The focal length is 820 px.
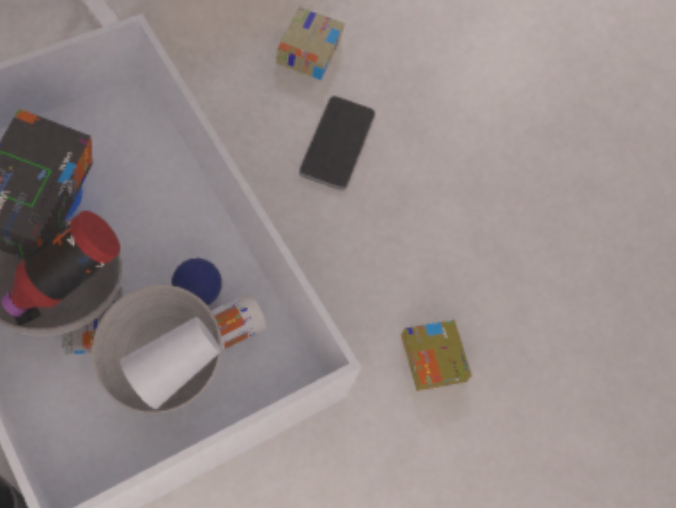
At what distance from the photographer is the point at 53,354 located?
3.433 ft

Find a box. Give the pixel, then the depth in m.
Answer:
[436,354], 1.099 m

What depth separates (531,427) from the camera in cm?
110.0

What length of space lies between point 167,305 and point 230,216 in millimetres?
195

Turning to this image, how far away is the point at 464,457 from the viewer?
1068 mm

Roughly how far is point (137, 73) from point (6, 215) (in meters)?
0.373

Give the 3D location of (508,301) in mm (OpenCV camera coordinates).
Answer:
(242, 69, 1183)

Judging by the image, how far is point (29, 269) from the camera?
36.93 inches

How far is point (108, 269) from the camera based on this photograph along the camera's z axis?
1.062 metres

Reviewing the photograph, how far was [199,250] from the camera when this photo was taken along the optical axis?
45.12 inches

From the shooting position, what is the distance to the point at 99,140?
1205mm

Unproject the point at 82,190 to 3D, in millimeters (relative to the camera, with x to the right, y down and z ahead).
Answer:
(-363, -90, 1157)

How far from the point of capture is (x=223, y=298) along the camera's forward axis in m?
1.118

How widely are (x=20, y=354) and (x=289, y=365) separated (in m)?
0.349
